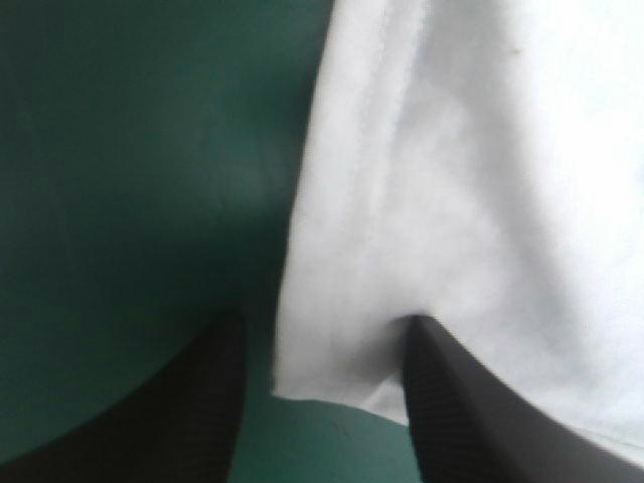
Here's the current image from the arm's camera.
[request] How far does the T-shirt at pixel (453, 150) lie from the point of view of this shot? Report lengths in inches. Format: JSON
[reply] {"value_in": 3.9}
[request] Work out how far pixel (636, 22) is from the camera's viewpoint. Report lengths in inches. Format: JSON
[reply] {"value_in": 3.7}
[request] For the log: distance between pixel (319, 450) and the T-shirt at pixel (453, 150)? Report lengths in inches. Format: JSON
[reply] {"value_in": 3.1}
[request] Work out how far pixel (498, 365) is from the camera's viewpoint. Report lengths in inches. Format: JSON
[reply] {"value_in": 4.6}
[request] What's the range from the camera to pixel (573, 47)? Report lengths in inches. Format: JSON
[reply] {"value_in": 3.6}
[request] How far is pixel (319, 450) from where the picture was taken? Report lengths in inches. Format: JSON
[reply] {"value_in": 4.8}
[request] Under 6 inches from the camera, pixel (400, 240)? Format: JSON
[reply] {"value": true}
